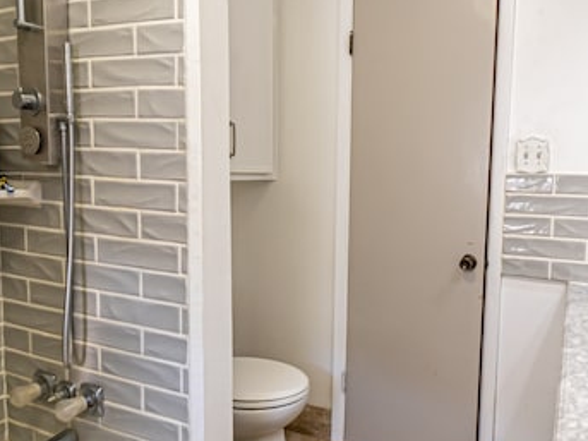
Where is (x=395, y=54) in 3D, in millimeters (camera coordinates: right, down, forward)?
(422, -678, 1949)

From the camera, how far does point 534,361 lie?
1.76 m

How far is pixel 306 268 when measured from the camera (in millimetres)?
2281

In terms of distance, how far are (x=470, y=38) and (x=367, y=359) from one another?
4.58 feet

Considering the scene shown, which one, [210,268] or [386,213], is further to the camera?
[386,213]

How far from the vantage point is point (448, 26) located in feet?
5.97

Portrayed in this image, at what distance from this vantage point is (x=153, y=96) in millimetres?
1310

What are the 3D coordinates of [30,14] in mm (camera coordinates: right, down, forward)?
(-677, -541, 1411)

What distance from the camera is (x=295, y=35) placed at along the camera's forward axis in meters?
2.20

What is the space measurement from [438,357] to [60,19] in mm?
1721

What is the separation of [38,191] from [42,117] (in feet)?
0.77

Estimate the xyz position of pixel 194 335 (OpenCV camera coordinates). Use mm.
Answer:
(-244, 296, 1311)

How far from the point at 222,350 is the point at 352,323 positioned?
91 cm

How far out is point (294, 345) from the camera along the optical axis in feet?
7.71

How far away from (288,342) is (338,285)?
0.41 metres

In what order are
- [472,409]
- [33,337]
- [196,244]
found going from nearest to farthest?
1. [196,244]
2. [33,337]
3. [472,409]

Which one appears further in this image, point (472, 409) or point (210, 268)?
point (472, 409)

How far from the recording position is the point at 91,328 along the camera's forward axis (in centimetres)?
149

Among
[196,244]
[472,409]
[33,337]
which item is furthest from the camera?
[472,409]

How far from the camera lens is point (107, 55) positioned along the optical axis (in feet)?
4.51

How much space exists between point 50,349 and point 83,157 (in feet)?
1.92

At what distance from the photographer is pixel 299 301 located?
2.32m

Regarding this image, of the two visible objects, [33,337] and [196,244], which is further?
[33,337]
